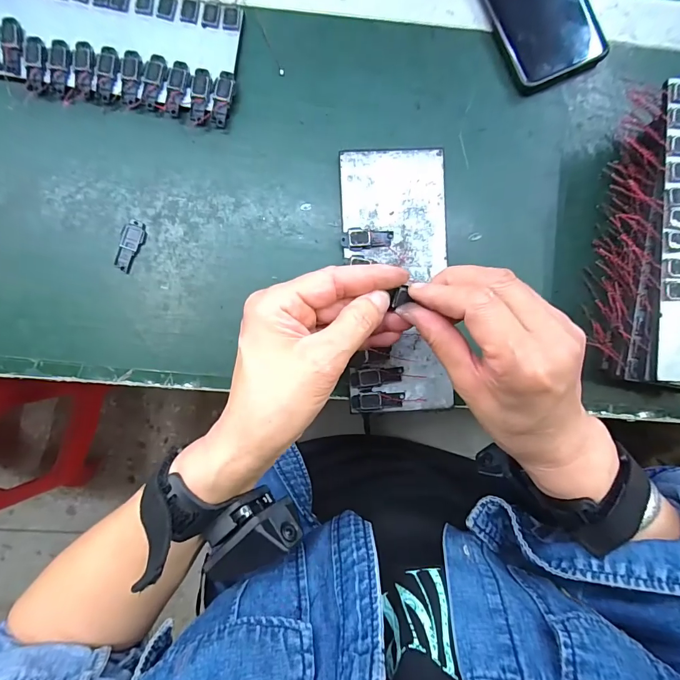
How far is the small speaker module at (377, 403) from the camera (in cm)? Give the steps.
Edges: (350, 403), (403, 400)
Physical size ~ 4.1 cm
Size in the image = sqrt((403 - 350)**2 + (403 - 400)**2) = 53 px
Focal length ~ 390 px
Distance from the camera = focal length * physical size / size in the image = 390 * 4.1 / 53 = 30.2 cm
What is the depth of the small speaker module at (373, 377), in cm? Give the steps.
Edges: (350, 380), (402, 374)
Physical size ~ 4.1 cm
Size in the image = sqrt((402 - 350)**2 + (380 - 374)**2) = 52 px
Distance from the camera = focal length * physical size / size in the image = 390 * 4.1 / 52 = 30.7 cm
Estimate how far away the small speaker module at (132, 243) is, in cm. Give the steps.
Edges: (140, 222), (117, 268)
Physical size ~ 4.0 cm
Size in the image = sqrt((140 - 117)**2 + (268 - 222)**2) = 51 px
Distance from the camera = focal length * physical size / size in the image = 390 * 4.0 / 51 = 30.6 cm
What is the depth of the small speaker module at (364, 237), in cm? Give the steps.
Edges: (341, 238), (393, 238)
Physical size ~ 4.0 cm
Size in the image = 393 - 341 = 52 px
Distance from the camera = focal length * physical size / size in the image = 390 * 4.0 / 52 = 30.0 cm
